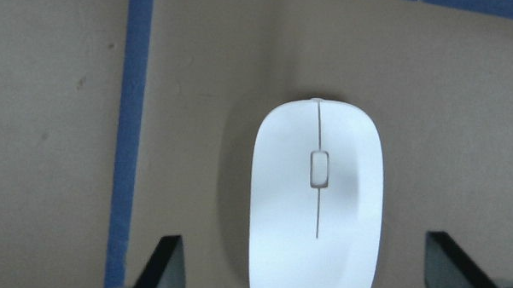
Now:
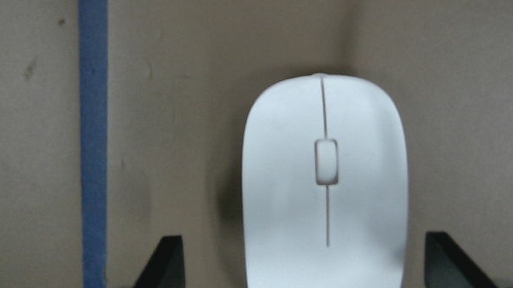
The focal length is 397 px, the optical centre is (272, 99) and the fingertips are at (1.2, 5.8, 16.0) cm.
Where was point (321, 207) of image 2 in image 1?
[313, 206]
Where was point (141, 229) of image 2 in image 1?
[160, 220]
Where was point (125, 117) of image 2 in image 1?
[156, 125]
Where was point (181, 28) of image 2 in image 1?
[208, 56]
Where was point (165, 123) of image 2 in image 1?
[188, 132]
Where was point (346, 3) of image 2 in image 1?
[340, 44]
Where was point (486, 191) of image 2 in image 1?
[447, 200]
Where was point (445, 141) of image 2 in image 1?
[416, 157]
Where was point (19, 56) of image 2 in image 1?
[73, 71]
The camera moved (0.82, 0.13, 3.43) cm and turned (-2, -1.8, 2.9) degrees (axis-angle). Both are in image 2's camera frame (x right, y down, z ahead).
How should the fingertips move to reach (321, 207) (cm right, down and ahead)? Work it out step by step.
Match in image 1: (313, 206)
Lens distortion: small
Corrected for the turn = (313, 206) rotated by (2, 1.8, -2.9) degrees = (330, 189)
Parallax in y = 189 − 207 = -18 px
Pixels from centre = 189 − 99 = 90 px
Depth = (focal length × move down − pixels from centre × move ahead) ÷ parallax = (397 × 0.13 − 90 × 3.43) ÷ (-18) = (51.61 − 308.7) ÷ (-18) = -257.09 ÷ (-18) = 14.3 cm
Right of the camera = (x − centre x) × depth ÷ focal length = (321 − 272) × 14.3 ÷ 397 = 1.8 cm
Down from the camera = (y − centre y) × depth ÷ focal length = (207 − 99) × 14.3 ÷ 397 = 3.9 cm
Offset = (right, down, depth) − fingertips = (1.8, 3.9, 14.3) − (1.2, 5.8, 16.0) = (0.6, -1.9, -1.7) cm
Would closing now pinch that exact spot? no
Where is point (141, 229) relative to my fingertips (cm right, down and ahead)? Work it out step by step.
Match in image 1: (160, 220)
Lens distortion: small
Corrected for the turn = (160, 220) rotated by (2, 1.8, -2.9) degrees = (180, 209)
Parallax in x = 180 − 141 = 39 px
Pixels from centre = 180 − 272 = -92 px
Depth = (focal length × move right − pixels from centre × move ahead) ÷ parallax = (397 × 0.82 − (-92) × 3.43) ÷ 39 = (325.54 − (-315.56)) ÷ 39 = 641.1 ÷ 39 = 16.4 cm
Right of the camera = (x − centre x) × depth ÷ focal length = (141 − 272) × 16.4 ÷ 397 = -5.4 cm
Down from the camera = (y − centre y) × depth ÷ focal length = (229 − 99) × 16.4 ÷ 397 = 5.4 cm
Offset = (right, down, depth) − fingertips = (-5.4, 5.4, 16.4) − (1.2, 5.8, 16.0) = (-6.6, -0.4, 0.4) cm
Would closing now pinch that exact spot? no
